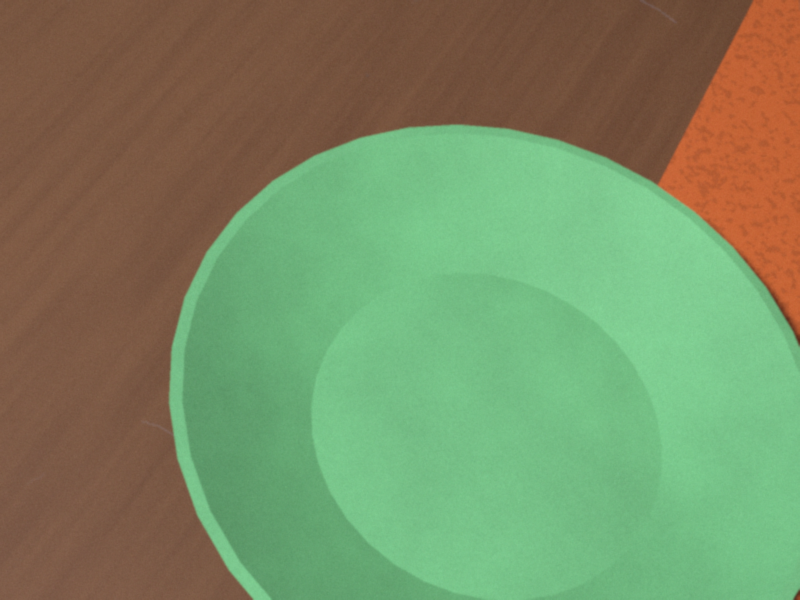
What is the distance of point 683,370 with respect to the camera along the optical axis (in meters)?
0.35

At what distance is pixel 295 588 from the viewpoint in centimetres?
29.3

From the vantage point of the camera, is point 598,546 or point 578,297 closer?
point 598,546

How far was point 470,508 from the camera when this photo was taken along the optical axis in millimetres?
327

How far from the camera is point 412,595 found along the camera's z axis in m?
0.31

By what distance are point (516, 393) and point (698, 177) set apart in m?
0.10

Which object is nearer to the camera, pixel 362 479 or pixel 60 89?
pixel 362 479

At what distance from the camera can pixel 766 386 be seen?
1.131 feet

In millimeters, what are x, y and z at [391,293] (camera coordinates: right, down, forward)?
(-2, -2, 356)

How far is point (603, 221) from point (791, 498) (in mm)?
91

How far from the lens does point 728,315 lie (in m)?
0.35

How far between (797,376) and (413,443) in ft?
0.33

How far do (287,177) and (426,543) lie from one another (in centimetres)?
10.1

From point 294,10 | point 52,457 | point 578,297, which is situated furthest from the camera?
point 294,10

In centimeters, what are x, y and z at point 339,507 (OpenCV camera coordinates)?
(-1.5, 5.1, 32.1)

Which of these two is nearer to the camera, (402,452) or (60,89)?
(402,452)

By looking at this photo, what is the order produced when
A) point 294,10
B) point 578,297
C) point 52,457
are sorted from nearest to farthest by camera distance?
1. point 52,457
2. point 578,297
3. point 294,10

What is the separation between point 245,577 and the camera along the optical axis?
0.29 metres

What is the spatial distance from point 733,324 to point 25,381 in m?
0.19

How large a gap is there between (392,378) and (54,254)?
0.314ft

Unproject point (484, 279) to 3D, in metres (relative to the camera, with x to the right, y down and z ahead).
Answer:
(0.023, -0.006, 0.364)

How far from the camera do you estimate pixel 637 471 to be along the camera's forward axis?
1.120ft

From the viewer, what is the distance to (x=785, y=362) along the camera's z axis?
0.34 m
